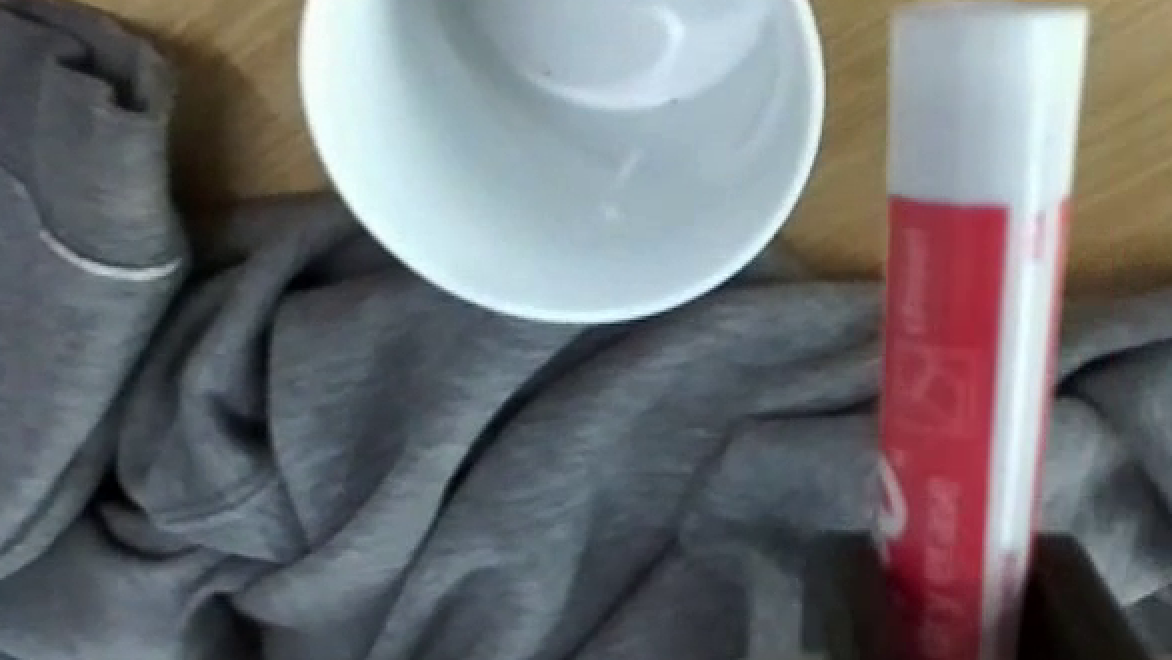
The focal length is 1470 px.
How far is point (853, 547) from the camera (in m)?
0.161
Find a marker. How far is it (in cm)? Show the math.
Position in the image: (951, 349)
Endpoints: (883, 392), (1050, 406)
Size in pixels = √((1050 - 883)² + (406 - 392)²) = 168 px
True size ≈ 1.7 cm
Distance = focal length × true size / size in pixels = 1470 × 1.7 / 168 = 14.9 cm
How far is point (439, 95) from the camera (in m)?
0.310
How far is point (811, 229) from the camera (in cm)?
37.0
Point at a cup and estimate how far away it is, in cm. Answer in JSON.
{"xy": [561, 89], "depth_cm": 34.2}
